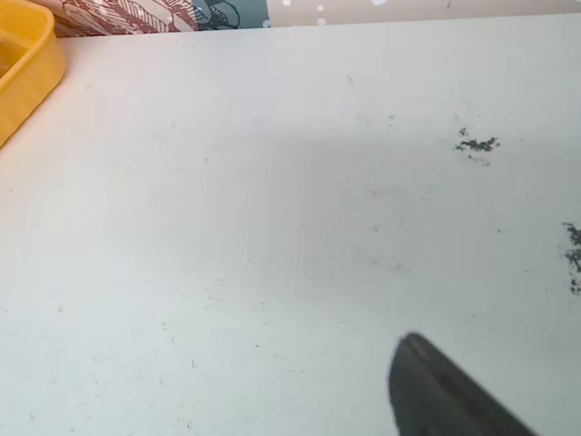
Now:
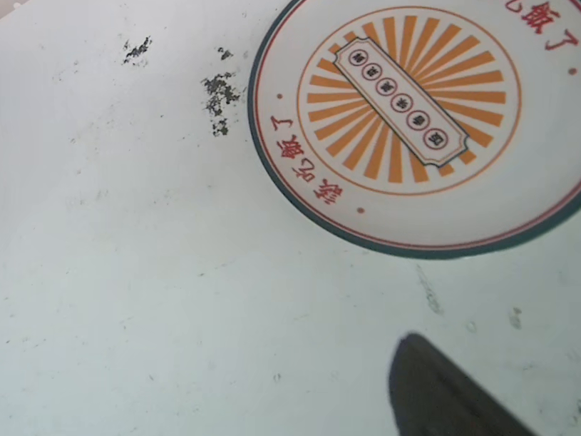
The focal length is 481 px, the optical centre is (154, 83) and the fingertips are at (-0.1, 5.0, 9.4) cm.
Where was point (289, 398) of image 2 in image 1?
out of view
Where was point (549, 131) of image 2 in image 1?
out of view
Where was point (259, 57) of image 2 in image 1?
out of view
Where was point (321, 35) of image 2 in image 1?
out of view
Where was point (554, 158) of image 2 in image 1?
out of view
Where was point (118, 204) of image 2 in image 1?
[423, 291]
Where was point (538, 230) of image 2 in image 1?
out of view
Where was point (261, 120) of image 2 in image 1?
out of view
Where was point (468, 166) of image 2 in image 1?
out of view
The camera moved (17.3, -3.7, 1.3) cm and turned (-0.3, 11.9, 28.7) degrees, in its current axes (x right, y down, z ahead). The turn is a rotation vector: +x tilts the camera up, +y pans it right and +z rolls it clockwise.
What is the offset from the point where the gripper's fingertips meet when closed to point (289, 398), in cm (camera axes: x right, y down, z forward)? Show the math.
Same point in image 1: out of view, so can't triangulate
Depth ≈ 23.3 cm
Right of the camera ≈ 6.5 cm
Down from the camera ≈ 14.3 cm
From the fingertips = (right, down, depth) - fingertips = (6.5, 14.3, 23.3) - (-0.1, 5.0, 9.4) = (6.6, 9.3, 13.9) cm
Is that point where the fingertips would close? no
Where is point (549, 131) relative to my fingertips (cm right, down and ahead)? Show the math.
Same point in image 1: out of view, so can't triangulate
Depth ≈ 22.8 cm
Right of the camera ≈ 18.8 cm
Down from the camera ≈ 2.1 cm
From the fingertips = (right, down, depth) - fingertips = (18.8, 2.1, 22.8) - (-0.1, 5.0, 9.4) = (18.9, -2.9, 13.4) cm
Is that point where the fingertips would close? no
